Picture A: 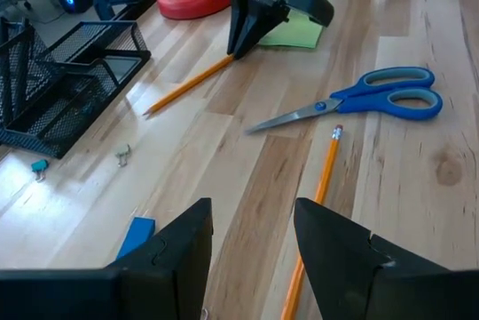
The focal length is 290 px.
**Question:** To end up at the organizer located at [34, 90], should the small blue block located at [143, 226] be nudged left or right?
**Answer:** Left

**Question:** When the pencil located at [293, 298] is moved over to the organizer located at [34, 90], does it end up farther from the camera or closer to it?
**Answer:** Farther

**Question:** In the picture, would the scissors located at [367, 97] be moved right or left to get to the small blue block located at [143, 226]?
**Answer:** Left

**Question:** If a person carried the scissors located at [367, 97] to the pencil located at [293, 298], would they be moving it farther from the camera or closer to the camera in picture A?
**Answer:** Closer

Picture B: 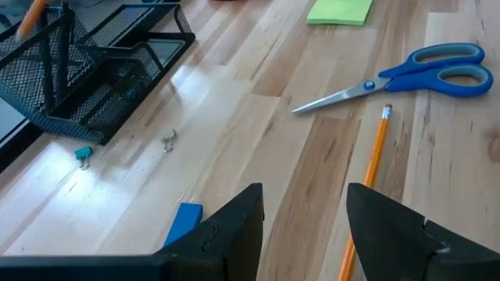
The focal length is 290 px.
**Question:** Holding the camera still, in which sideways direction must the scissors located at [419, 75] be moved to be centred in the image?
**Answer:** Left

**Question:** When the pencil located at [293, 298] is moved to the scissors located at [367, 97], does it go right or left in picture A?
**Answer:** Right

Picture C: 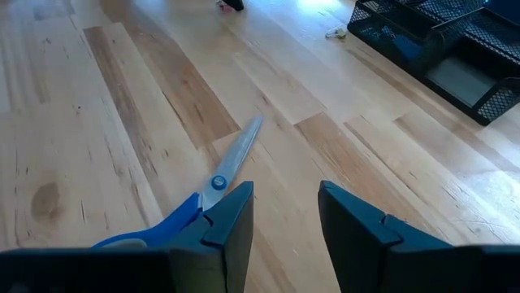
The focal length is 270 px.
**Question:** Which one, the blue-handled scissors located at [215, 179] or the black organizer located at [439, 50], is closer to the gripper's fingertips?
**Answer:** The blue-handled scissors

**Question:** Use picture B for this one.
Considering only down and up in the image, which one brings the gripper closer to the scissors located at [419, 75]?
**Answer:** Up

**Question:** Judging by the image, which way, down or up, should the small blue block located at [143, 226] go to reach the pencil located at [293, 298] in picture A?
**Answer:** Down

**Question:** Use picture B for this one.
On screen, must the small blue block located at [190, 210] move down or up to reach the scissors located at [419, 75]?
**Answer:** Up

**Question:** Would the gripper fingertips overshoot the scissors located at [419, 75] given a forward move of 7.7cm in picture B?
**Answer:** No

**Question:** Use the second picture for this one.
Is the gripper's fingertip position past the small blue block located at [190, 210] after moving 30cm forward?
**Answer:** Yes

